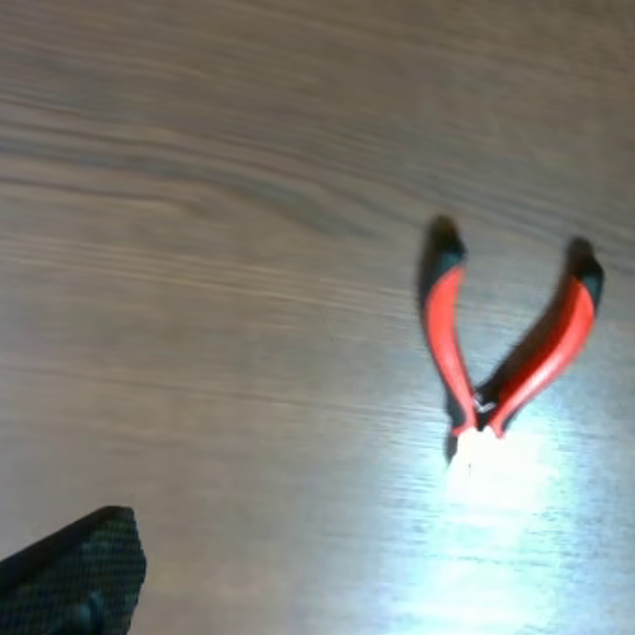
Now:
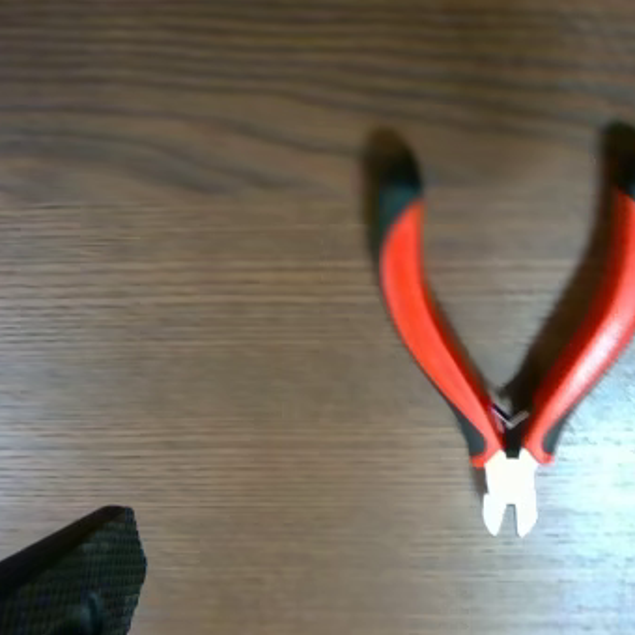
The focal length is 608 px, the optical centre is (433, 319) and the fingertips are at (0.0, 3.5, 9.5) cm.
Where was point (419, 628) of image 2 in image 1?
[381, 553]
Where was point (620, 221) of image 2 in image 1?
[572, 295]
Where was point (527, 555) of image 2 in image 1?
[466, 504]
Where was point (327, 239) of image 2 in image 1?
[389, 274]
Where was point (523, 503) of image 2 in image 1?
[478, 465]
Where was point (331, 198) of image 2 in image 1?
[402, 250]
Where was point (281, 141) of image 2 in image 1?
[379, 210]
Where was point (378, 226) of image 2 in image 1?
[431, 275]
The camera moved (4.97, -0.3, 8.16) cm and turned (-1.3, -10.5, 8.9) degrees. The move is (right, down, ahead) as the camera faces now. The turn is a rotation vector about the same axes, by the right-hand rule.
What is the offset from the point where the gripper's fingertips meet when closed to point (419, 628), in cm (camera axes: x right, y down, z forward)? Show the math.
In image 1: (381, 553)
Lens distortion: small
Corrected for the turn = (381, 553) rotated by (1.3, 10.5, -8.9) degrees = (528, 535)
Disparity in x = 528 − 419 = 109 px
Pixels from centre = 528 − 433 = 95 px
Depth = (focal length × move right − pixels from centre × move ahead) / disparity = (608 × 4.97 − 95 × 8.16) / 109 = (3021.76 − 775.2) / 109 = 2246.56 / 109 = 20.6 cm
Right of the camera = (x − centre x) × depth / focal length = (419 − 433) × 20.6 / 608 = -0.5 cm
Down from the camera = (y − centre y) × depth / focal length = (628 − 319) × 20.6 / 608 = 10.5 cm
Offset = (right, down, depth) − fingertips = (-0.5, 10.5, 20.6) − (0.0, 3.5, 9.5) = (-0.5, 7.0, 11.1) cm
Would closing now pinch that exact spot? no
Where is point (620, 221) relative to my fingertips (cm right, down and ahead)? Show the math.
In image 1: (572, 295)
Lens distortion: small
Corrected for the turn = (572, 295) rotated by (1.3, 10.5, -8.9) degrees = (689, 248)
Disparity in x = 689 − 620 = 69 px
Pixels from centre = 689 − 433 = 256 px
Depth = (focal length × move right − pixels from centre × move ahead) / disparity = (608 × 4.97 − 256 × 8.16) / 69 = (3021.76 − 2088.96) / 69 = 932.8 / 69 = 13.5 cm
Right of the camera = (x − centre x) × depth / focal length = (620 − 433) × 13.5 / 608 = 4.2 cm
Down from the camera = (y − centre y) × depth / focal length = (221 − 319) × 13.5 / 608 = -2.2 cm
Offset = (right, down, depth) − fingertips = (4.2, -2.2, 13.5) − (0.0, 3.5, 9.5) = (4.2, -5.7, 4.0) cm
Would closing now pinch that exact spot? no
